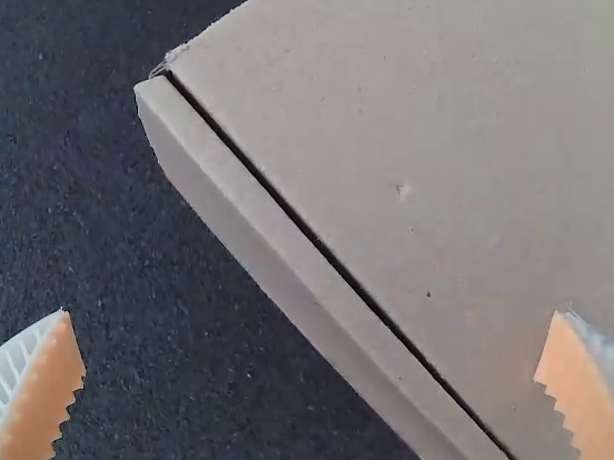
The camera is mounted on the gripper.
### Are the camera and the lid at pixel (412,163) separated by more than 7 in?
nope

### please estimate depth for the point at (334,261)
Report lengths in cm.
10.5 cm

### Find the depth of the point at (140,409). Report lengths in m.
0.178 m

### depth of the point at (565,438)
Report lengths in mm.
113 mm

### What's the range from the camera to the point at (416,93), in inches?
4.4 in

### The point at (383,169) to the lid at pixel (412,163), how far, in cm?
0.6 cm

